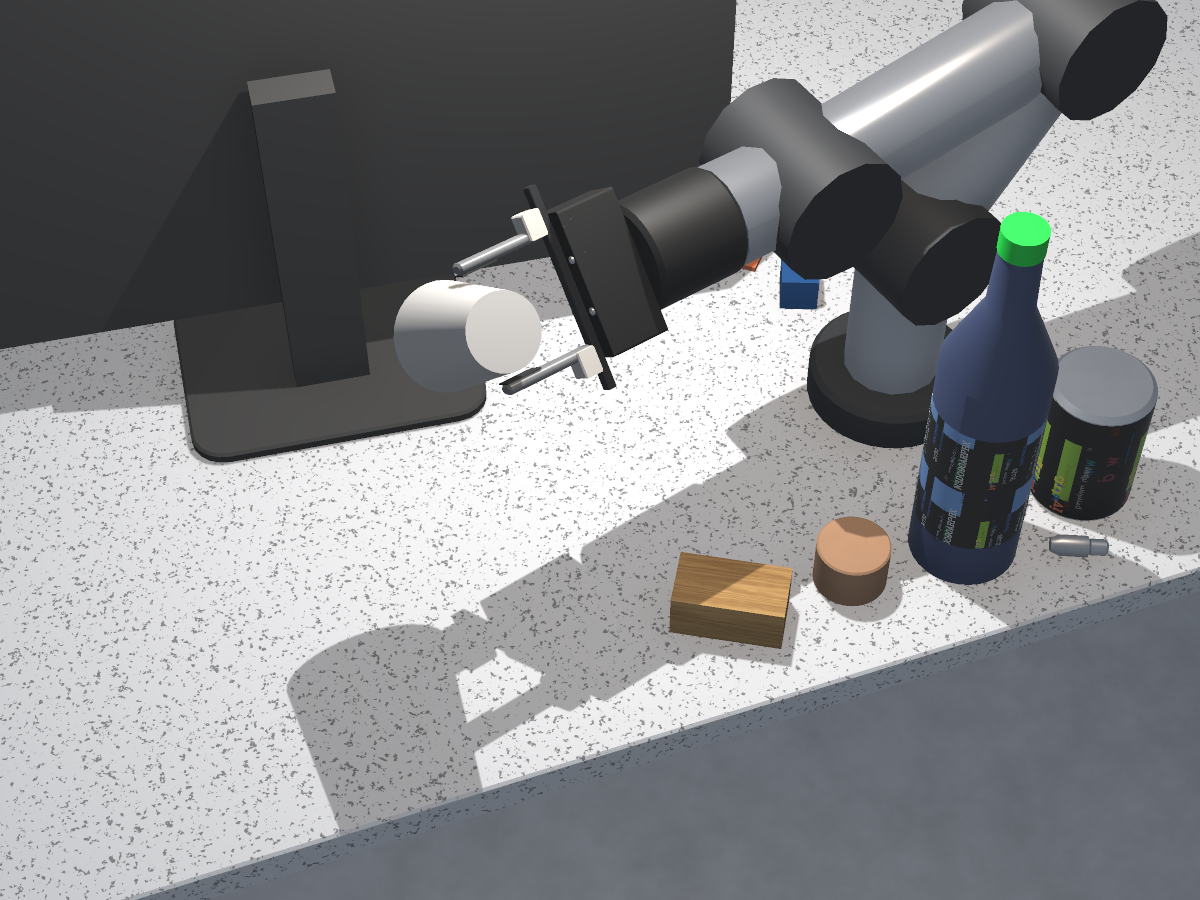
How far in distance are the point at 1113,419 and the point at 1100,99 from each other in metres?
0.213

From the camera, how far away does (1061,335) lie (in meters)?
1.633

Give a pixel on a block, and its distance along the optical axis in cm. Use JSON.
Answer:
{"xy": [730, 600], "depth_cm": 142.2}

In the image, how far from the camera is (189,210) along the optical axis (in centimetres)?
146.8

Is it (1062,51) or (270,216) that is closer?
(1062,51)

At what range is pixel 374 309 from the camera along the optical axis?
1.638 metres

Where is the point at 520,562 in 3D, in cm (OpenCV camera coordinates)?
(-5.6, 7.9, 148.9)

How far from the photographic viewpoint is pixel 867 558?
144.4 centimetres

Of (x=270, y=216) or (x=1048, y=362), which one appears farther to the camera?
(x=270, y=216)

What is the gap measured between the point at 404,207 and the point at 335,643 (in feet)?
1.031

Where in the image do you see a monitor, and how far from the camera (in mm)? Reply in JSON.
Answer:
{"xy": [317, 177], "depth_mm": 1439}

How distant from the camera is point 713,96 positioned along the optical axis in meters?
1.504

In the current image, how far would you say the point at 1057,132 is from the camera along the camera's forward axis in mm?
1788

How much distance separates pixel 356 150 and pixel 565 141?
0.488ft

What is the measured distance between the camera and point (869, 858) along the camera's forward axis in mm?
2385

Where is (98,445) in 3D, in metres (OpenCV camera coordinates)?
(-0.368, -0.003, 1.561)

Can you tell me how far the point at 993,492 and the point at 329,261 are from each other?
0.487 meters

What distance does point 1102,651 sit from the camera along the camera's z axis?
101.20 inches

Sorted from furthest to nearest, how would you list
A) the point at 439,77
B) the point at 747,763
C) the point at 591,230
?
the point at 747,763
the point at 439,77
the point at 591,230
